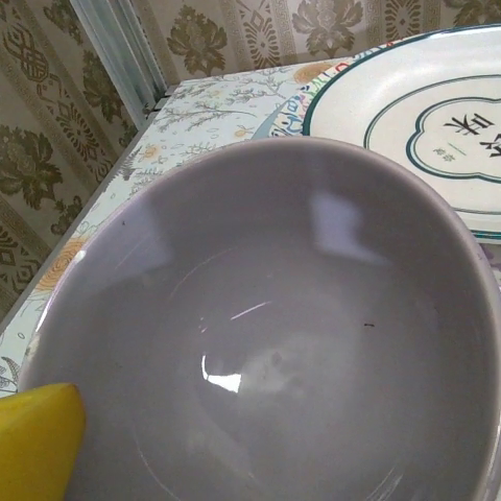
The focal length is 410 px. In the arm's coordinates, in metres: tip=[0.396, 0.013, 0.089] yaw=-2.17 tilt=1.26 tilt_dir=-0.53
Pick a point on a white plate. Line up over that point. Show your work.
White plate: at (493, 112)
Going straight down, the gripper lands at: (305, 445)
Error right in the image ≈ 0.118 m
Error up in the image ≈ 0.181 m
Image right, in the arm's axes = (cos(yaw), sin(yaw)) = (cos(-2.17), sin(-2.17)) = (-0.564, -0.826)
Image up, in the arm's axes = (-sin(yaw), cos(yaw)) = (0.826, -0.564)
Move = error right × image right + error up × image up = 0.118 × (-0.564, -0.826) + 0.181 × (0.826, -0.564) = (0.083, -0.200) m
Goal = tip + move = (0.396, 0.013) + (0.083, -0.200) = (0.479, -0.187) m
Length of the move = √(0.083² + (-0.200)²) = 0.217 m
Lined up before the move (within 0.02 m)? 0.217 ≥ 0.02, so no
